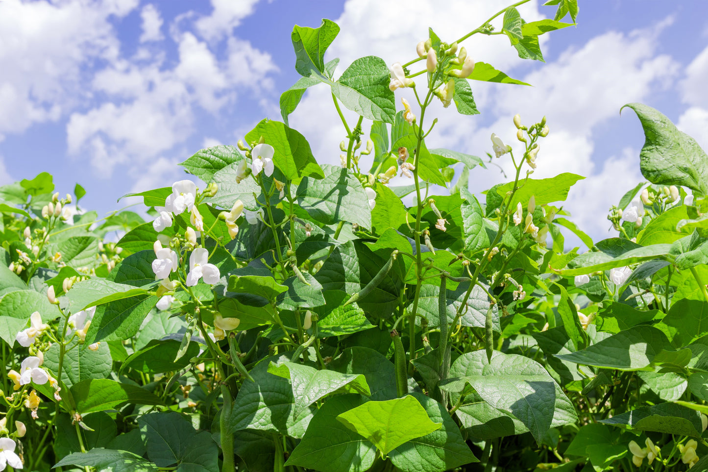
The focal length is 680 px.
1. How far does the camera sit from the large green leaf @ x=623, y=350? Use inches. Leave out the unit.
23.0
2. Quick one: depth of point x=472, y=221? Use inches. Leave out the unit.
25.5
3. How long would a straight line from the green bean pod @ x=400, y=365 to the large green leaf @ x=623, y=350 be? Use inches. Leave out the unit.
7.6
4. camera to the green bean pod @ x=400, y=365 distance pls
Use inches. Leave out the unit.
22.7
5. Can you tell how far the green leaf @ x=509, y=387 is from the camera? Use inches. Leave out the unit.
21.7
6. What's the depth to point x=667, y=381? Use inches. Leave out the unit.
24.2
7. Find the distance between point x=438, y=55 and the camera. Use inches. Leave out the unit.
22.9
